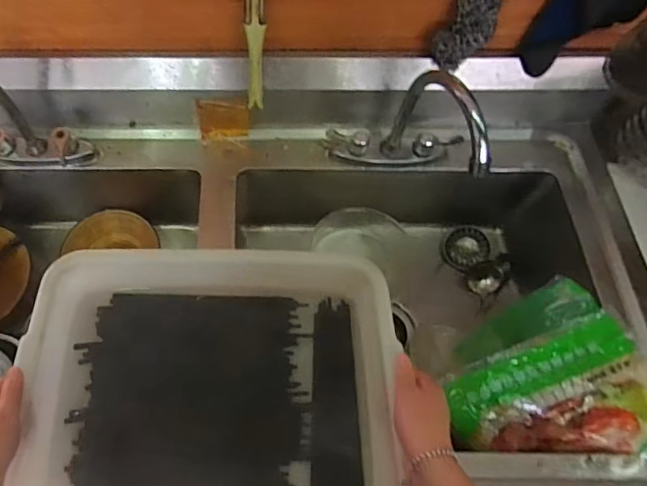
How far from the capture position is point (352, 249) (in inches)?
35.38

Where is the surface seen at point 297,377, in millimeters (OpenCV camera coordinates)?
(-37, 166, 648)

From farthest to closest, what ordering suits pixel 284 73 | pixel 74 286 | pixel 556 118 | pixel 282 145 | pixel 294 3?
pixel 556 118, pixel 282 145, pixel 284 73, pixel 294 3, pixel 74 286

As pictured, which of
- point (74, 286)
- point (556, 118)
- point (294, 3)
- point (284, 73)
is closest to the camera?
point (74, 286)

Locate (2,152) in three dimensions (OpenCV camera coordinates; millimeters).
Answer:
(-484, -135, 707)

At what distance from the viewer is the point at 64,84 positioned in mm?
752

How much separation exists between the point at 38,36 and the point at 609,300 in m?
0.86

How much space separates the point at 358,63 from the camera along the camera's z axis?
0.76 metres

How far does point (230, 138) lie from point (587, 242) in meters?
0.54

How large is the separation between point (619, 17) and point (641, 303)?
362 mm

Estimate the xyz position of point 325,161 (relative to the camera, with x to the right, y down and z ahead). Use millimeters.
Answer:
(-2, -127, 813)

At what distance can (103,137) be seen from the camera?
29.92 inches

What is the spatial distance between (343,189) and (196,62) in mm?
354

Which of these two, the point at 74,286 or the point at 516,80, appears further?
the point at 516,80

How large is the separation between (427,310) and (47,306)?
0.60 meters

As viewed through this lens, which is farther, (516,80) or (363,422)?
(516,80)

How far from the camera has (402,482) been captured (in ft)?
1.68

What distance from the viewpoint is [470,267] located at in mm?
935

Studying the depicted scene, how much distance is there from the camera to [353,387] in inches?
25.25

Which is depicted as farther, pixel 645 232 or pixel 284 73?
pixel 645 232

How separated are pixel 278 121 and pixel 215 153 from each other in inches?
4.52

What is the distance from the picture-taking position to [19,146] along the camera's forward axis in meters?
0.73

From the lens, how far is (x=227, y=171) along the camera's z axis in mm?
763
